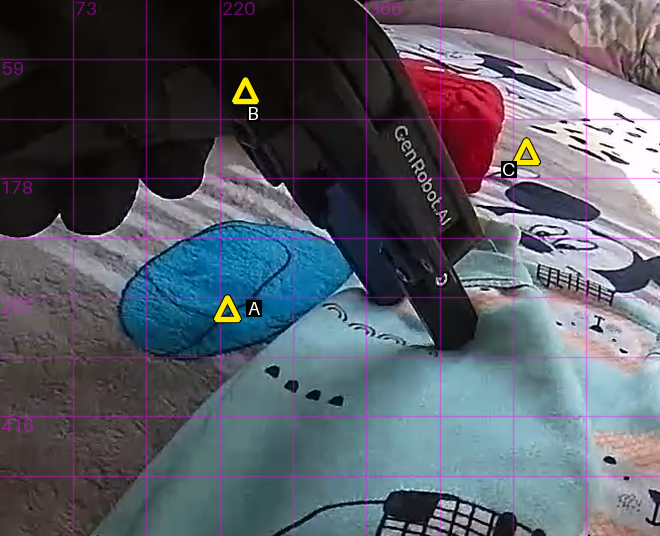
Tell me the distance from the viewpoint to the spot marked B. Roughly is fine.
~0.18 meters.

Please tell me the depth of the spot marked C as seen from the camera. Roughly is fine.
~0.61 meters.

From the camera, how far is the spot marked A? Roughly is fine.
~0.29 meters.

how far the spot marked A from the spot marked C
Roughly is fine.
~0.39 meters.

